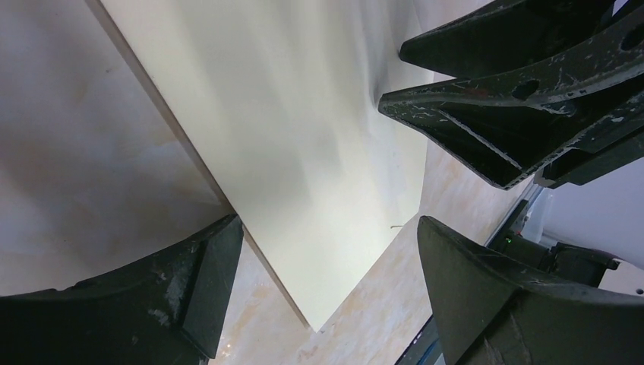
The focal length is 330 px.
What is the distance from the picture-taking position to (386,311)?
31.0 cm

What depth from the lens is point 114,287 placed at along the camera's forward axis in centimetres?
7.0

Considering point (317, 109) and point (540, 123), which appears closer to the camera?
point (540, 123)

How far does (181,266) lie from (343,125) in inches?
4.65

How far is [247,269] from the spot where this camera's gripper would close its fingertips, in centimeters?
5.2

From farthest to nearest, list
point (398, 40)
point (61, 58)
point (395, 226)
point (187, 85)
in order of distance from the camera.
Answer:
point (395, 226) → point (398, 40) → point (187, 85) → point (61, 58)

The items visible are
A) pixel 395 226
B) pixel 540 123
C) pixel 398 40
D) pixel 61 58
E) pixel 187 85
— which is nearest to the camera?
pixel 61 58

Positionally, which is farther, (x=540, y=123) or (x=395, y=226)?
(x=395, y=226)

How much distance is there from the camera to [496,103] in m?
0.130

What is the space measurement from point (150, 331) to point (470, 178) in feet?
1.117

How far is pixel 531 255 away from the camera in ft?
1.569

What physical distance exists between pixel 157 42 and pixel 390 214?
193 millimetres

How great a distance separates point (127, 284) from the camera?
73mm

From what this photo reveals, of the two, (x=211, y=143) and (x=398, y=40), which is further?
(x=398, y=40)

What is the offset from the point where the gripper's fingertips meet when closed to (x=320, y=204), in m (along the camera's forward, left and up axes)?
(0.042, 0.004, 0.006)

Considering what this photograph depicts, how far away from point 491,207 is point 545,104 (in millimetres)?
365

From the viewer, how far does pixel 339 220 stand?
209mm

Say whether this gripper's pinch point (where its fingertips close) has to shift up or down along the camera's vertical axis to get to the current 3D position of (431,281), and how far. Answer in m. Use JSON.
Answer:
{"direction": "down", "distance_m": 0.019}

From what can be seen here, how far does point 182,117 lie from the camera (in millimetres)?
121

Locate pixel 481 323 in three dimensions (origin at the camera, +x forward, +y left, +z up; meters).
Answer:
(0.085, -0.041, -0.037)

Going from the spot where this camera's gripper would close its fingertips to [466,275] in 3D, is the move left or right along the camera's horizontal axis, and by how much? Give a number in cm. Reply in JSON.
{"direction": "right", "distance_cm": 4.0}

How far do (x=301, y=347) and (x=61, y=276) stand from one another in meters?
0.161

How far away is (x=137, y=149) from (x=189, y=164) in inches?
0.78

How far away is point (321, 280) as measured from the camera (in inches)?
8.60

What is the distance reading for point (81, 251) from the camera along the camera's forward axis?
112 mm

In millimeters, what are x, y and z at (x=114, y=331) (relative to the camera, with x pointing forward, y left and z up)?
(63, 41, -29)

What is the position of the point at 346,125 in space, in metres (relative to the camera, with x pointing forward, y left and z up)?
(0.185, -0.011, 0.032)
